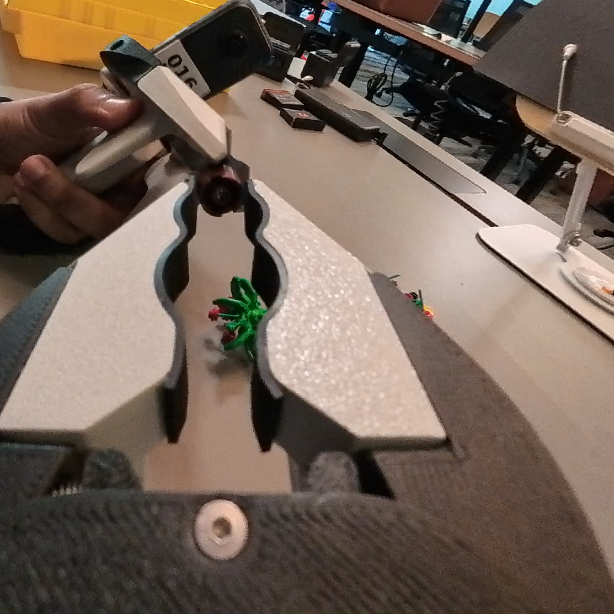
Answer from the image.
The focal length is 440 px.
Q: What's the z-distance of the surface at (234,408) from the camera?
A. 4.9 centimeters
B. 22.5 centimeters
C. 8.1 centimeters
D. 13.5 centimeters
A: B
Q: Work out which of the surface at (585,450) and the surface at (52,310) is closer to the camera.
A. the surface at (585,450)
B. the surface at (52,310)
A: B
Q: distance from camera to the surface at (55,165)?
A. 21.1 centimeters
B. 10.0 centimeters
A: A
